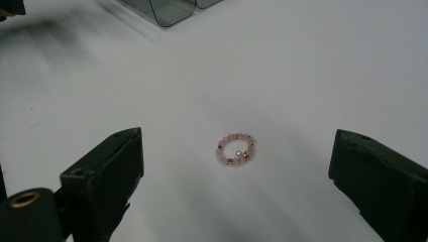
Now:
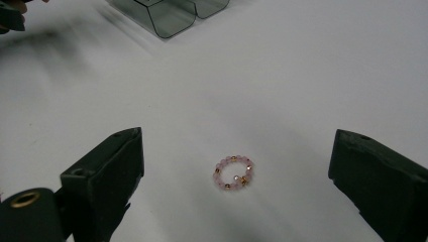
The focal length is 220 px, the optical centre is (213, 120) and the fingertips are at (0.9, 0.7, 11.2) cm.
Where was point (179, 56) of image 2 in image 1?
[179, 44]
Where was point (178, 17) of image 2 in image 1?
[177, 7]
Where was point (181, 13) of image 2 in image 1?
[180, 3]
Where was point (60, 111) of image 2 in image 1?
[61, 96]
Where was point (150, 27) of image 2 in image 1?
[151, 16]
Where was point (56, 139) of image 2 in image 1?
[57, 122]
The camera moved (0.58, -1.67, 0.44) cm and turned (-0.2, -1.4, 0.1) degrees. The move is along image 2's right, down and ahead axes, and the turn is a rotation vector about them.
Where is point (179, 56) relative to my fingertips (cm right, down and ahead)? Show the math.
Match in image 1: (179, 44)
Lens distortion: small
Without the rotation = (179, 44) rotated by (0.2, 1.4, -0.1) degrees = (184, 43)
Parallax in y = 43 - 56 = -13 px
Pixels from centre = 43 - 120 = -77 px
Depth = (focal length × move down - pixels from centre × move ahead) / parallax = (220 × (-1.67) - (-77) × 0.44) / (-13) = (-367.4 - (-33.88)) / (-13) = -333.52 / (-13) = 25.7 cm
Right of the camera = (x - centre x) × depth / focal length = (179 - 213) × 25.7 / 220 = -4.0 cm
Down from the camera = (y - centre y) × depth / focal length = (56 - 120) × 25.7 / 220 = -7.5 cm
Offset = (right, down, depth) - fingertips = (-4.0, -7.5, 25.7) - (0.9, 0.7, 11.2) = (-4.9, -8.2, 14.5) cm
Would the fingertips close on that exact spot? no
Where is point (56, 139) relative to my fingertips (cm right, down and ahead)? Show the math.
Match in image 1: (57, 122)
Lens distortion: small
Without the rotation = (57, 122) rotated by (0.2, 1.4, -0.1) degrees = (65, 121)
Parallax in y = 121 - 139 = -18 px
Pixels from centre = 121 - 120 = 1 px
Depth = (focal length × move down - pixels from centre × move ahead) / parallax = (220 × (-1.67) - 1 × 0.44) / (-18) = (-367.4 - 0.44) / (-18) = -367.84 / (-18) = 20.4 cm
Right of the camera ≈ -14.8 cm
Down from the camera ≈ 1.8 cm
Offset = (right, down, depth) - fingertips = (-14.8, 1.8, 20.4) - (0.9, 0.7, 11.2) = (-15.7, 1.1, 9.2) cm
Would the fingertips close on that exact spot? no
